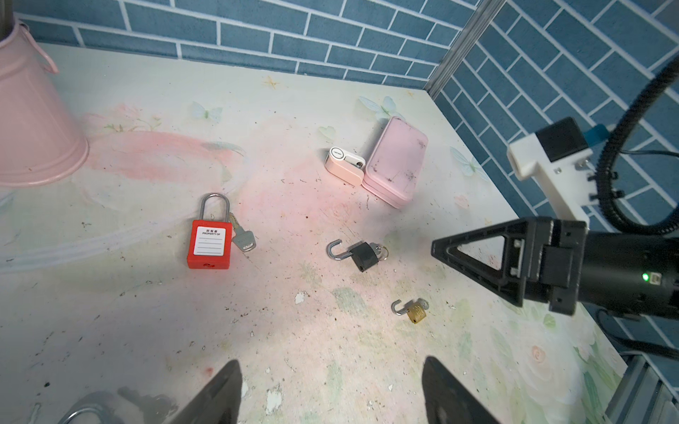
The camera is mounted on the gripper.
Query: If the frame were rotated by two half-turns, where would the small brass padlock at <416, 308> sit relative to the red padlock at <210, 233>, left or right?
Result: right
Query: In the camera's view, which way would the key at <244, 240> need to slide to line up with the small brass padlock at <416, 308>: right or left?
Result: right
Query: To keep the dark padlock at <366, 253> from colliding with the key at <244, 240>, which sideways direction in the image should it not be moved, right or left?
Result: left
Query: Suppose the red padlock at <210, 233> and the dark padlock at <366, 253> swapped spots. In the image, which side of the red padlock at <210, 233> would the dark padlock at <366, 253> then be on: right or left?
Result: left
